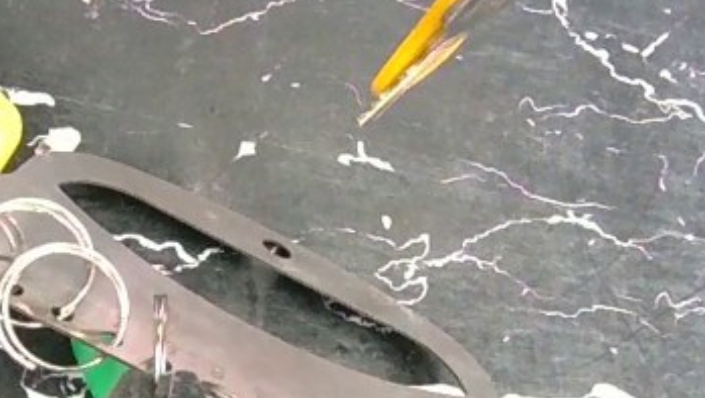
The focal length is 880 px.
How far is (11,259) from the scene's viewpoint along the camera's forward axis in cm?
15.1

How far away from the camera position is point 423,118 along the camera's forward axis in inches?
10.54

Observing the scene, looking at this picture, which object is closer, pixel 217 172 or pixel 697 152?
pixel 217 172

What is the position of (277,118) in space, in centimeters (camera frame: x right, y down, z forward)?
(-2.2, -2.2, 24.7)

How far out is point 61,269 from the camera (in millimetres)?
155

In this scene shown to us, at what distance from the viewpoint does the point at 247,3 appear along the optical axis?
26.3 cm

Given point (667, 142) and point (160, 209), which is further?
point (667, 142)

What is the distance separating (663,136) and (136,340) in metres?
0.21

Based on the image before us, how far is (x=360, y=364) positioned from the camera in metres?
0.22

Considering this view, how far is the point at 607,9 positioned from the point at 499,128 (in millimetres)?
74

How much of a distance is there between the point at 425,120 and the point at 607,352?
83 millimetres

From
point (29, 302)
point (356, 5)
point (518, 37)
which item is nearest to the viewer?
point (29, 302)

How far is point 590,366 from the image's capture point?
0.25 meters

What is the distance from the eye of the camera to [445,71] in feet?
0.92

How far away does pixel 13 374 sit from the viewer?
0.606ft

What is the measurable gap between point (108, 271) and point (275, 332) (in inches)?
2.46

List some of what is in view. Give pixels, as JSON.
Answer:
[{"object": "orange key", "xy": [443, 15]}]

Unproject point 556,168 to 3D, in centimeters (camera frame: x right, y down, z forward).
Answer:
(5.9, -0.8, 27.9)
